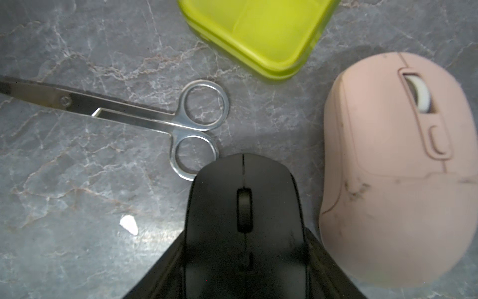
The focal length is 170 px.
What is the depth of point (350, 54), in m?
0.096
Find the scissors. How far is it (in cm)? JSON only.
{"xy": [176, 125], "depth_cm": 9.7}
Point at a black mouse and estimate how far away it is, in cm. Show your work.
Position in the image: (258, 259)
Edges: (185, 226), (303, 226)
Span in the image = 303 − 185 = 118 px
Real span ≈ 5.5 cm
Depth = focal length × real span / span in the image = 170 × 5.5 / 118 = 7.9 cm
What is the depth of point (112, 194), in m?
0.097
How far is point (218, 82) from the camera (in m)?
0.097
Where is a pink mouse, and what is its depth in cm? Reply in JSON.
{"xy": [399, 216], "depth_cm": 6.5}
